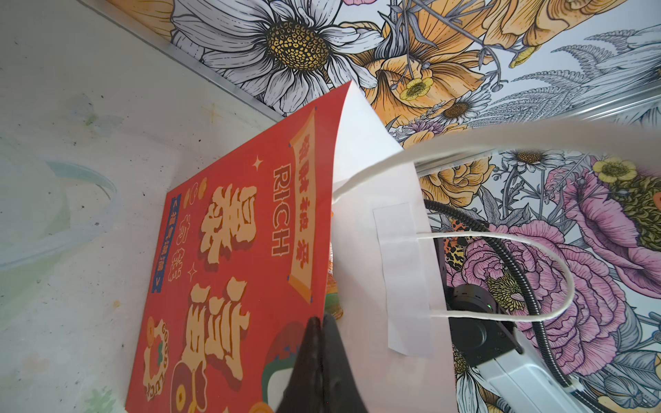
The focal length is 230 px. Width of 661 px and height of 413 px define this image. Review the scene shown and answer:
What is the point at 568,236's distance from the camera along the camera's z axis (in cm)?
55.5

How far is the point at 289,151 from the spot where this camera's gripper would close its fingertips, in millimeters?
91

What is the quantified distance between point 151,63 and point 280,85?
0.206m

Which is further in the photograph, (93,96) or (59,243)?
(93,96)

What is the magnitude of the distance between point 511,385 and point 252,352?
30.8 cm

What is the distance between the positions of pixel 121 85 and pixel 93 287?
0.218m

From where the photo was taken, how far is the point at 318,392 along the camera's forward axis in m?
0.062

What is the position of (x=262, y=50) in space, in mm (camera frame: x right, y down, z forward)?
(-98, -228, 380)

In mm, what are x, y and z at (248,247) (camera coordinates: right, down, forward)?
(-45, 27, 141)

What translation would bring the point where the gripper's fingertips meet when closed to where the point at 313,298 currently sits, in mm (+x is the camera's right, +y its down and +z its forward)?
(-3, -12, 4)

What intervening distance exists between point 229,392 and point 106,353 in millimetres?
191

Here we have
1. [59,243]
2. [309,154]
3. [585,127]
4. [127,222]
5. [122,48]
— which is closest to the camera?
[585,127]

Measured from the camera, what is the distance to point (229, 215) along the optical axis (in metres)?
0.168

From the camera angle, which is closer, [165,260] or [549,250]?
[165,260]

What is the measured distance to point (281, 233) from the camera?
0.123m

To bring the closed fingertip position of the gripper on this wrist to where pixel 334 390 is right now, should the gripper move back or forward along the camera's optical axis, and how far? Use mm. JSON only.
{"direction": "back", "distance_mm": 33}

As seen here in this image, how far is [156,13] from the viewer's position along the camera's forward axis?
0.322 meters

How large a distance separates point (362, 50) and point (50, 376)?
51.5 cm

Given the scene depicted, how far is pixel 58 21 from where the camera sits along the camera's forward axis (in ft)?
0.816

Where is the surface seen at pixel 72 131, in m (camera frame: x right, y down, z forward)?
(-0.257, -0.064, 0.238)

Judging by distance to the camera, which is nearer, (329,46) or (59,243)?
(59,243)

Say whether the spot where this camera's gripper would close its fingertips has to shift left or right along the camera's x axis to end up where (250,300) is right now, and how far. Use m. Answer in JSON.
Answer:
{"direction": "left", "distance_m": 0.039}

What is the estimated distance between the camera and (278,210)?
13.0 cm

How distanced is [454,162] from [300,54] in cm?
58.6

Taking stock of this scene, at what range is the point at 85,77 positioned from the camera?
25.6 centimetres

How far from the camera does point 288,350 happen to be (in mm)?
101

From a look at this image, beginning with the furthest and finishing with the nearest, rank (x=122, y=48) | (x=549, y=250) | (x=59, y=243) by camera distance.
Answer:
1. (x=549, y=250)
2. (x=122, y=48)
3. (x=59, y=243)
